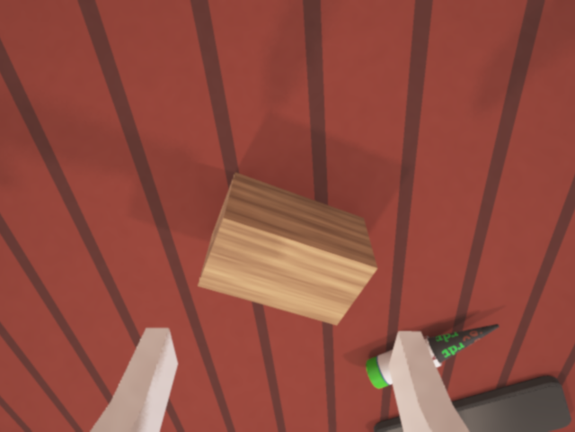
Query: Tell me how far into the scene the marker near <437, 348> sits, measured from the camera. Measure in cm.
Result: around 23.7 centimetres
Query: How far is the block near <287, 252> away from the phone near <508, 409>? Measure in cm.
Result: around 24.3 centimetres
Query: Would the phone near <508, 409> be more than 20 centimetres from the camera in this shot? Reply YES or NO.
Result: YES
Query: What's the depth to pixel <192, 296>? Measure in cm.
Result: around 23.2 centimetres
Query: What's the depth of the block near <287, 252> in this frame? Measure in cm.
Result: around 16.2 centimetres
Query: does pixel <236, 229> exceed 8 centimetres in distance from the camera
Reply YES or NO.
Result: YES
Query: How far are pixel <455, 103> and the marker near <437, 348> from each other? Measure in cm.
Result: around 15.1 centimetres
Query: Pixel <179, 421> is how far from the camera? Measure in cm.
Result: around 31.2 centimetres
